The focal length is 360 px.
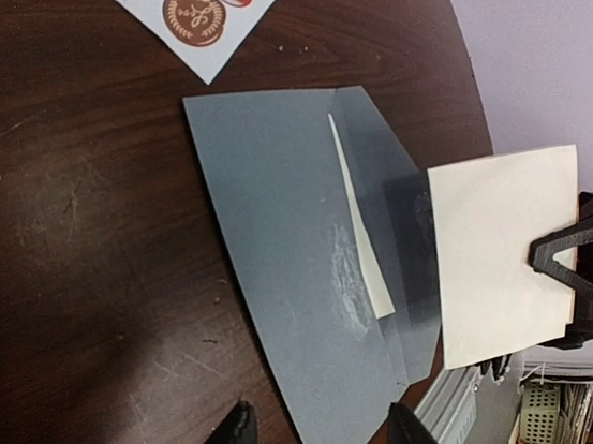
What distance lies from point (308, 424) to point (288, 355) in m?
0.042

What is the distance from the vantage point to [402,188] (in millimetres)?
265

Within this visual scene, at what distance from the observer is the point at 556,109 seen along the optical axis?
0.461m

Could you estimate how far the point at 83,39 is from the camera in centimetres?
10.9

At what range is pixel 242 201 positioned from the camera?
0.513ft

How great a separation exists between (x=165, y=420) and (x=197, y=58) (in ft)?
0.495

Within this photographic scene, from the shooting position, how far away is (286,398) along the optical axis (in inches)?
6.32

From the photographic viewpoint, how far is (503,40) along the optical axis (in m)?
0.488

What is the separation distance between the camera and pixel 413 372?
0.249 meters

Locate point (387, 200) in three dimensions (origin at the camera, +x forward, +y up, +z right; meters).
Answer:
(0.245, 0.015, 0.063)

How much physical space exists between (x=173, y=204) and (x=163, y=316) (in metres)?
0.043

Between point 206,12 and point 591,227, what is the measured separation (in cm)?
24.1

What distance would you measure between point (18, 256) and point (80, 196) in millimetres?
30

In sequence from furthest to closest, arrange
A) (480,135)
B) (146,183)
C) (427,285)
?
(480,135), (427,285), (146,183)

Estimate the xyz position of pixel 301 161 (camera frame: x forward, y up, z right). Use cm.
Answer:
(18.4, 3.1, 0.3)

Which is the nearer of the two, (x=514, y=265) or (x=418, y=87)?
(x=514, y=265)

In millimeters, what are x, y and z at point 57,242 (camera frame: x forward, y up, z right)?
(101, -6, -79)

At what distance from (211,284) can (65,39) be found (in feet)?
0.372

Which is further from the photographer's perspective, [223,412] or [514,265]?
[514,265]

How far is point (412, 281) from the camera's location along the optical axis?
0.259 meters

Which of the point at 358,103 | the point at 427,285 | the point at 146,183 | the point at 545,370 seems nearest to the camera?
the point at 146,183

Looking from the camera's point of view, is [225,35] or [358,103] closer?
[225,35]

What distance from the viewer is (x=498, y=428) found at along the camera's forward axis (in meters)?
0.450
